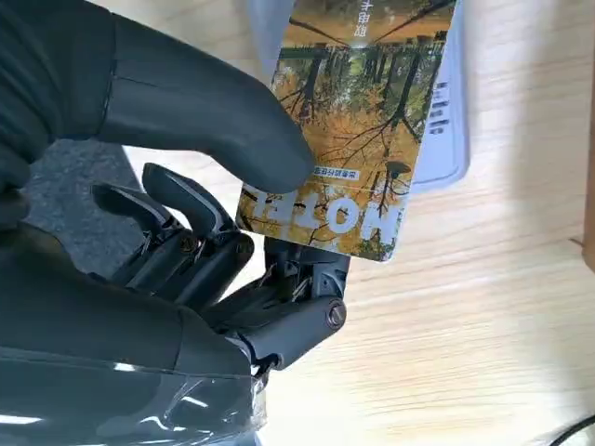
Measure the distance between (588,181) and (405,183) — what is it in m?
0.166

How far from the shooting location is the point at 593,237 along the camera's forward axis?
225 millimetres

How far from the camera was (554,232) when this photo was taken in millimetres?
235

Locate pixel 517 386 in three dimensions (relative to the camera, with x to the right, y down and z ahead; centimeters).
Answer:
(16.8, 12.5, 29.9)

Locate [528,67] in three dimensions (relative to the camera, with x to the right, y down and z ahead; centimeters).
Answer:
(11.3, -7.6, 19.3)

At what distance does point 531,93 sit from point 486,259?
3.95 inches

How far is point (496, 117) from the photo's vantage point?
0.205 metres

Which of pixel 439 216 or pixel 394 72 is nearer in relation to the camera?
pixel 394 72

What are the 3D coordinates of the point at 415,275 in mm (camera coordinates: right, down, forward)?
(75, 34, 255)

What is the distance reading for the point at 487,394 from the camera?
30.4cm

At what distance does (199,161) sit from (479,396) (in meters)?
0.270

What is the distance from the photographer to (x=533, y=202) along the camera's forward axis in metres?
0.226

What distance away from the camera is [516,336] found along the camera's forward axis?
27.6 cm

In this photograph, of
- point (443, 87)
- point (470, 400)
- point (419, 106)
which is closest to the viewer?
point (419, 106)

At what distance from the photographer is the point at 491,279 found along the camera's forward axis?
25.3cm

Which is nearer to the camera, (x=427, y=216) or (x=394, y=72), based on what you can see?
(x=394, y=72)

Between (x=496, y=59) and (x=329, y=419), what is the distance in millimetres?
284

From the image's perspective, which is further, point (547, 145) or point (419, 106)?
point (547, 145)

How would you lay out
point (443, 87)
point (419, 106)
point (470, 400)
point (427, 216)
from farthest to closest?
point (470, 400) > point (427, 216) > point (443, 87) > point (419, 106)

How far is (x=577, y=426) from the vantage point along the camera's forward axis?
0.315 m

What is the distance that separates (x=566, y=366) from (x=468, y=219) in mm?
154

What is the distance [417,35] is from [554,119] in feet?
0.442

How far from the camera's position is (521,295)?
0.259m
